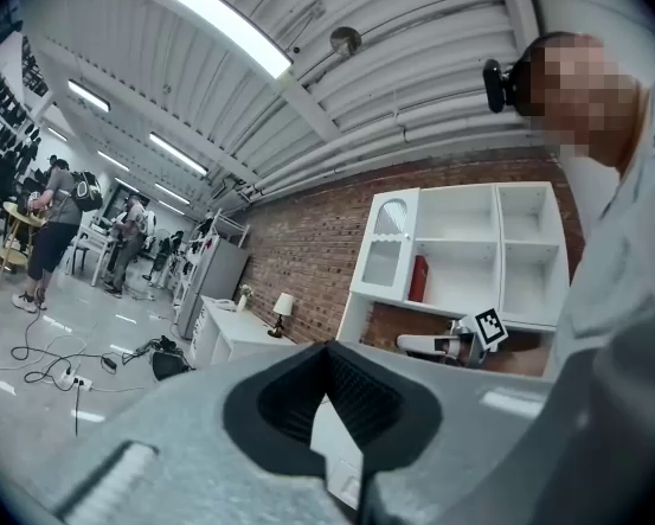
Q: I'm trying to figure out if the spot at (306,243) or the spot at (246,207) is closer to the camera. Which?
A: the spot at (306,243)
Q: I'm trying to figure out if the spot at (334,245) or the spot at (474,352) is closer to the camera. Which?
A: the spot at (474,352)
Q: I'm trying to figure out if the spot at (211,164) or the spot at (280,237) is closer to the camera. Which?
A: the spot at (280,237)
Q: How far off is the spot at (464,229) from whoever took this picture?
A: 2.9 ft
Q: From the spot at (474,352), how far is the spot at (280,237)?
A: 7.6 ft
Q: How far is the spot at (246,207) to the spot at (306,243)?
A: 9.0 ft
